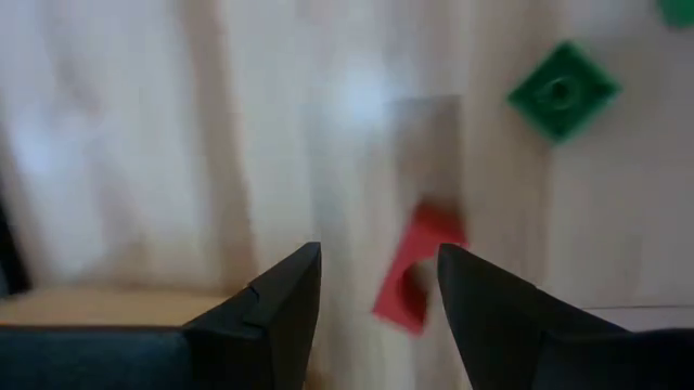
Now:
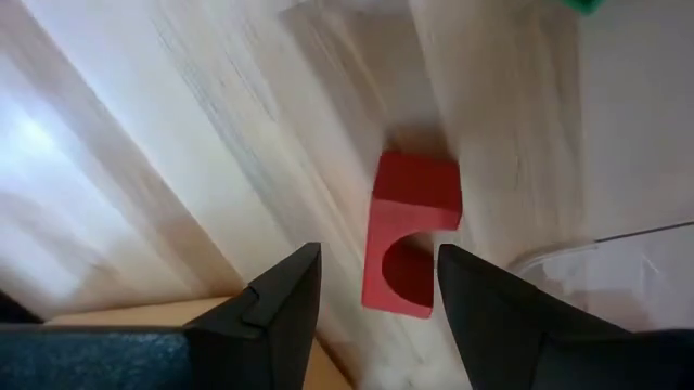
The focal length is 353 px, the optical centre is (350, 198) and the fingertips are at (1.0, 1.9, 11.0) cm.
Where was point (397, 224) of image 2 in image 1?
[415, 249]
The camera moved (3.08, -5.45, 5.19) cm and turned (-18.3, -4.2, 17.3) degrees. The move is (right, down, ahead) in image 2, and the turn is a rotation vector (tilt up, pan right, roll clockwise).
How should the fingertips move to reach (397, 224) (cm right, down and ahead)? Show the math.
Same point in image 1: (415, 249)
Lens distortion: small
Corrected for the turn = (415, 249) rotated by (18.3, 4.2, -17.3) degrees = (438, 110)
Parallax in y = 110 - 224 = -114 px
Pixels from centre = 110 - 198 = -88 px
Depth = (focal length · move down - pixels from centre · move ahead) / parallax = (353 · (-5.45) - (-88) · 5.19) / (-114) = (-1923.85 - (-456.72)) / (-114) = -1467.13 / (-114) = 12.9 cm
Right of the camera = (x - centre x) · depth / focal length = (397 - 350) · 12.9 / 353 = 1.7 cm
Down from the camera = (y - centre y) · depth / focal length = (224 - 198) · 12.9 / 353 = 1.0 cm
From the fingertips = (right, down, depth) - fingertips = (1.7, 1.0, 12.9) - (1.0, 1.9, 11.0) = (0.7, -0.9, 1.9) cm
Between the fingers? no
